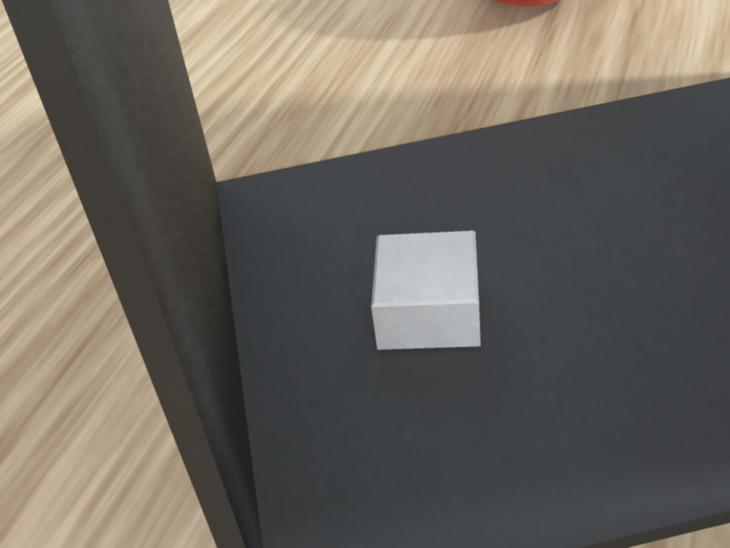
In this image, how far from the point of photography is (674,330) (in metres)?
0.245

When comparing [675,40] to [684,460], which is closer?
[684,460]

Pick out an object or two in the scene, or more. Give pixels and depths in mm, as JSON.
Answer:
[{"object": "block", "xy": [425, 290], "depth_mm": 242}]

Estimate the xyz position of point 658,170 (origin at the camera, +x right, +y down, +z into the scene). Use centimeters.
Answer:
(9.7, -3.4, 29.9)

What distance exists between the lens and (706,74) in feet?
1.147

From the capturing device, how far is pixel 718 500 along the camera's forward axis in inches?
8.08

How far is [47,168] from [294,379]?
0.531 feet

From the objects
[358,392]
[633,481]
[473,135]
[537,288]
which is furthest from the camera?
[473,135]

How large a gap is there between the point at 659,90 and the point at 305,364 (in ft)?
0.607

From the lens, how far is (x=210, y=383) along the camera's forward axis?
175 mm

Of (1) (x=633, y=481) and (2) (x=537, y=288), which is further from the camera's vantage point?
(2) (x=537, y=288)

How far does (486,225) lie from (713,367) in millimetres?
84

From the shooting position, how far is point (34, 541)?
223 mm

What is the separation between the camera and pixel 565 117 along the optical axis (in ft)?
1.079

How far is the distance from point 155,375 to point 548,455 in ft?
0.371

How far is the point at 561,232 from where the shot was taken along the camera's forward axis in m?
0.281

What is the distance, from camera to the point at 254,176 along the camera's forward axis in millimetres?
322

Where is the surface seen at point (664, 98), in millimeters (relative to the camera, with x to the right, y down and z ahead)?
(109, -64, 331)
